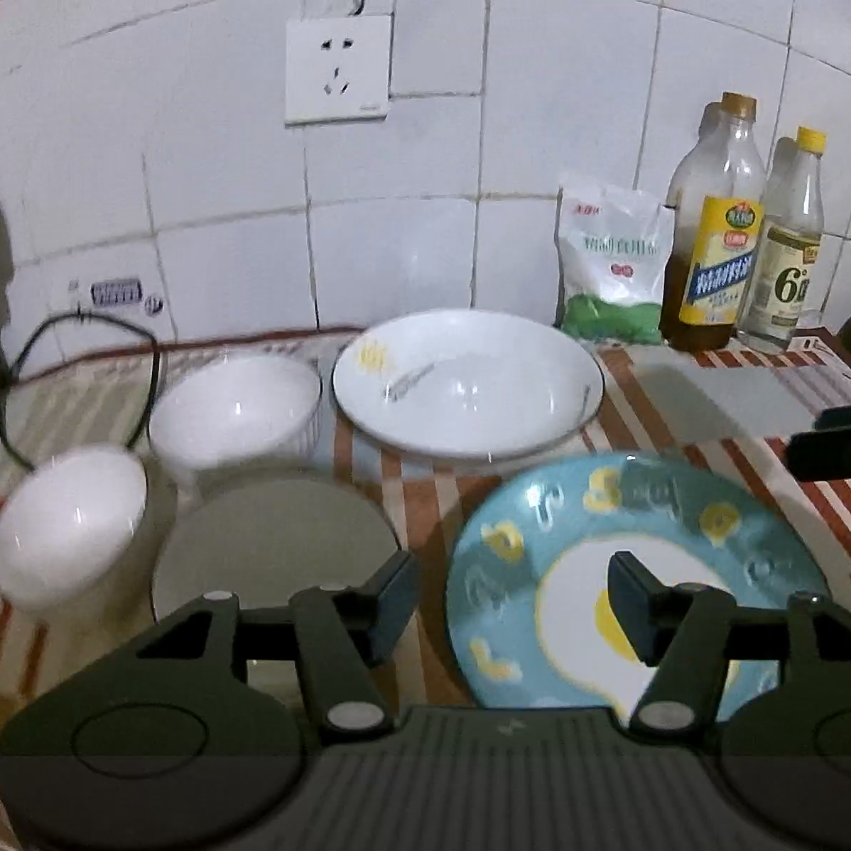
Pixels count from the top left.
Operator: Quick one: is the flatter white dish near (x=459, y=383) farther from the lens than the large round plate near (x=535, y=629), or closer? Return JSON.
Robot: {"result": "farther"}
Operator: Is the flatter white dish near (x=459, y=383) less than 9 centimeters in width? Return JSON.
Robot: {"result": false}
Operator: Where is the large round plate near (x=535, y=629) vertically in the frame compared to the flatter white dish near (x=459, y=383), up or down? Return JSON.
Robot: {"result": "down"}
